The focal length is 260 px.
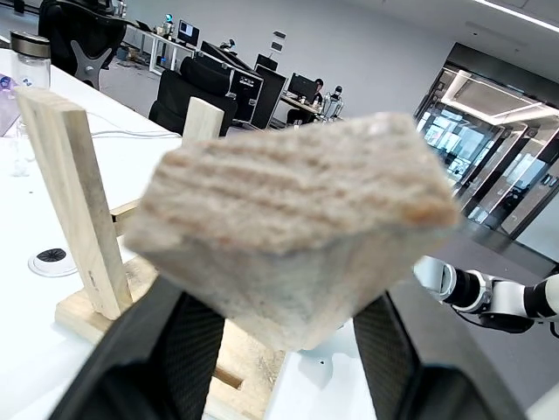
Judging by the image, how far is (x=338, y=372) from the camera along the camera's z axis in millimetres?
363

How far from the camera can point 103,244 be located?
209 mm

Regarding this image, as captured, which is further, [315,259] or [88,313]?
[88,313]

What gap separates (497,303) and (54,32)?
1.981 m

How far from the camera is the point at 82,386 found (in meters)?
0.046

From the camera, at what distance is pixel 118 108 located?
2.933ft

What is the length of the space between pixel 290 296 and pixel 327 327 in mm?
34

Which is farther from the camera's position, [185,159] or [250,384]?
[250,384]

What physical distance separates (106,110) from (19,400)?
0.878 m

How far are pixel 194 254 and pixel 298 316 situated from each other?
34mm

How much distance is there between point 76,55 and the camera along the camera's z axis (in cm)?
136.8

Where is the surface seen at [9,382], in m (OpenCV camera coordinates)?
(-0.241, 0.134, 0.223)

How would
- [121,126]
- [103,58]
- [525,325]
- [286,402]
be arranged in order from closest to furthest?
[286,402], [525,325], [121,126], [103,58]

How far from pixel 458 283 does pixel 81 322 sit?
1.603 ft

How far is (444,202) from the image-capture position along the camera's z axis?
42 millimetres

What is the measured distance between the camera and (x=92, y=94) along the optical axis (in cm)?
91.1

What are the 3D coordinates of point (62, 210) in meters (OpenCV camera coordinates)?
(-0.164, -0.013, 0.195)

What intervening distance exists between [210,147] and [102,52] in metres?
1.941

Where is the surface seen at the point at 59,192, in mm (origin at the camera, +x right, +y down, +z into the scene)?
(-157, -25, 184)

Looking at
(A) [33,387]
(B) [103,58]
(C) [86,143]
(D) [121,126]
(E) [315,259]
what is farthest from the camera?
(B) [103,58]

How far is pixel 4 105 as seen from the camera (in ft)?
1.603

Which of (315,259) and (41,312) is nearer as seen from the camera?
(315,259)

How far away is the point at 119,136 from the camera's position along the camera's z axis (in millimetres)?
717
